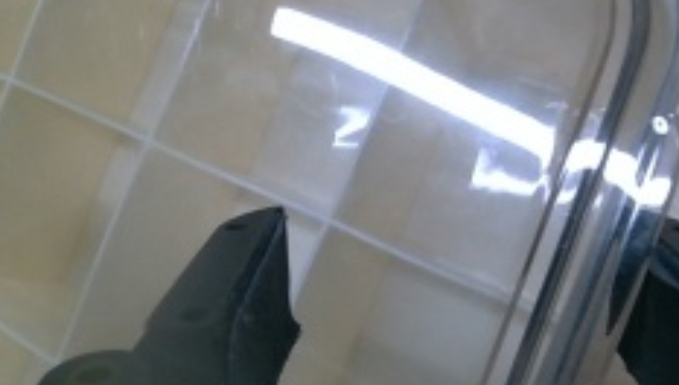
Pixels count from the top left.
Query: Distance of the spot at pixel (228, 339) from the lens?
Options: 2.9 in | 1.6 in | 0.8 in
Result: 2.9 in
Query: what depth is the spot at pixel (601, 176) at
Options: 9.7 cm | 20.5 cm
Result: 9.7 cm
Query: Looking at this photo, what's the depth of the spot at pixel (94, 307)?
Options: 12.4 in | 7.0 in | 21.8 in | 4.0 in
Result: 7.0 in
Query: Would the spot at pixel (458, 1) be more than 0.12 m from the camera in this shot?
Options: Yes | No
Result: Yes
